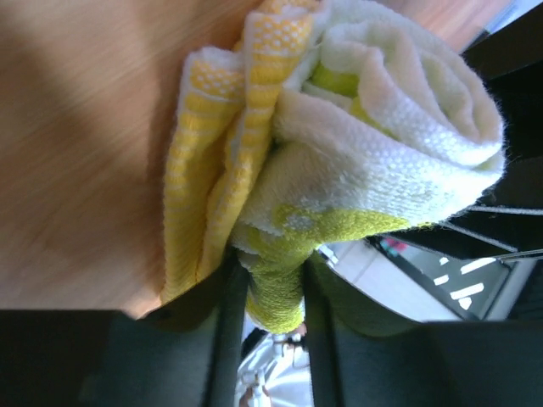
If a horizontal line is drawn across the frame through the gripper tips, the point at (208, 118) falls above it.
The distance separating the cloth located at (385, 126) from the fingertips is 3.8 inches.
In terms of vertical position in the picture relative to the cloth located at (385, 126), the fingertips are further down.
